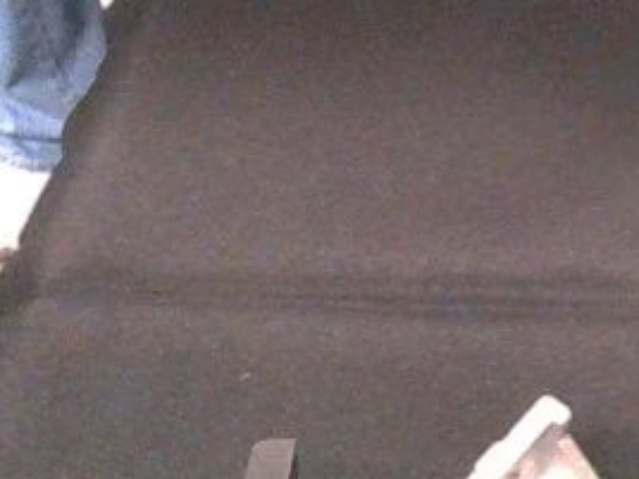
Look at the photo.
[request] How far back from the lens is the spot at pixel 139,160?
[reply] 30.0 cm
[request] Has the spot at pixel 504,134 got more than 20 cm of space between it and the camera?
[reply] Yes
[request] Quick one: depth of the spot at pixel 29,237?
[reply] 29.0 cm
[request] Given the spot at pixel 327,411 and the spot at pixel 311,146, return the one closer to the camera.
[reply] The spot at pixel 327,411
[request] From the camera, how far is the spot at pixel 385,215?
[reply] 27.9 cm
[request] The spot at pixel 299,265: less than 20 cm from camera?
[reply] No
